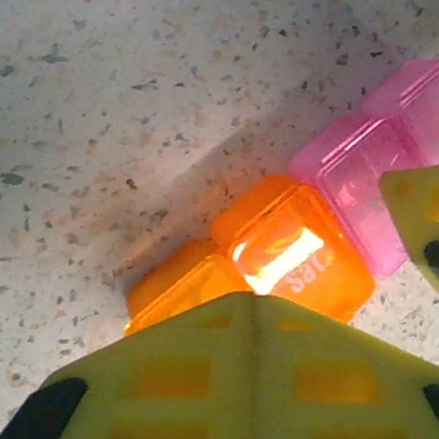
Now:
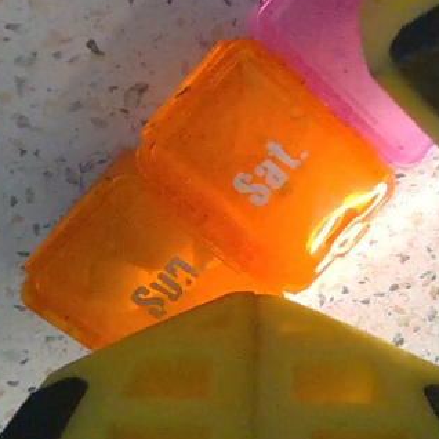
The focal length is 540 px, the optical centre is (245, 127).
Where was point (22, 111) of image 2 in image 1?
[74, 230]
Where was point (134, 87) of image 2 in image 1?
[158, 212]
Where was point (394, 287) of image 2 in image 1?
hidden
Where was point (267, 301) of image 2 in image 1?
on the gripper
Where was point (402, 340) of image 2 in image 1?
hidden
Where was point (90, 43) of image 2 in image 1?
[129, 180]
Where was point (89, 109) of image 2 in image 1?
[124, 228]
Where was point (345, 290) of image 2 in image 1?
hidden
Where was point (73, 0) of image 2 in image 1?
[119, 150]
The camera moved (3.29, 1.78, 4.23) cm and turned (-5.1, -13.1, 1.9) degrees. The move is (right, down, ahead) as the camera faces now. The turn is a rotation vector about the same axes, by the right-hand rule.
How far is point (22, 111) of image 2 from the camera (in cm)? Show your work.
Same point in image 1: (74, 230)
Lens distortion: small
Corrected for the turn = (74, 230) rotated by (5.1, 13.1, -1.9) degrees = (207, 181)
Disparity in x = 207 - 22 = 185 px
Pixels from centre = 207 - 245 = -38 px
Depth = (focal length * move right - pixels from centre * move ahead) / disparity = (540 * 3.29 - (-38) * 4.23) / 185 = (1776.6 - (-160.74)) / 185 = 1937.34 / 185 = 10.5 cm
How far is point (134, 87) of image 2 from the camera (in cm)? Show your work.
Same point in image 1: (158, 212)
Lens distortion: small
Corrected for the turn = (158, 212) rotated by (5.1, 13.1, -1.9) degrees = (285, 163)
Disparity in x = 285 - 134 = 151 px
Pixels from centre = 285 - 245 = 40 px
Depth = (focal length * move right - pixels from centre * move ahead) / disparity = (540 * 3.29 - 40 * 4.23) / 151 = (1776.6 - 169.2) / 151 = 1607.4 / 151 = 10.6 cm
